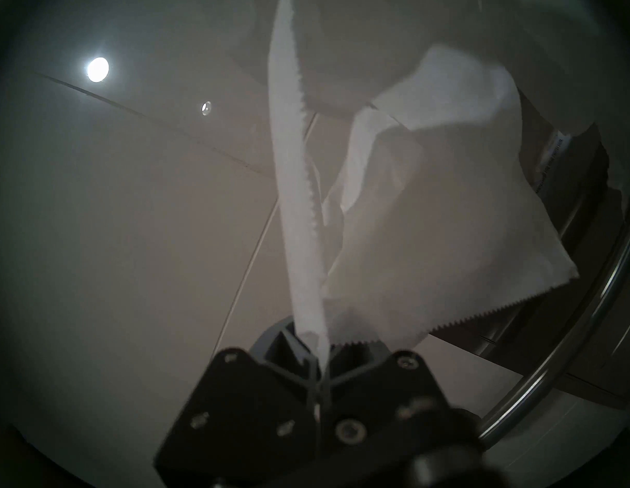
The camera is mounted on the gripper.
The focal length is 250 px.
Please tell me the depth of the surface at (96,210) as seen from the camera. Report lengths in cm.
29.5 centimetres
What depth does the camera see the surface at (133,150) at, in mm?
268 millimetres
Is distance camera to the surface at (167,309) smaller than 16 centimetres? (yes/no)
no
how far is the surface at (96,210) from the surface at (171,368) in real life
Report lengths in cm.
24.6 centimetres
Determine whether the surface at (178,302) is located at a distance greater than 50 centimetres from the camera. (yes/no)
no
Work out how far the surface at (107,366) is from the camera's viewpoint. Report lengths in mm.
370 millimetres
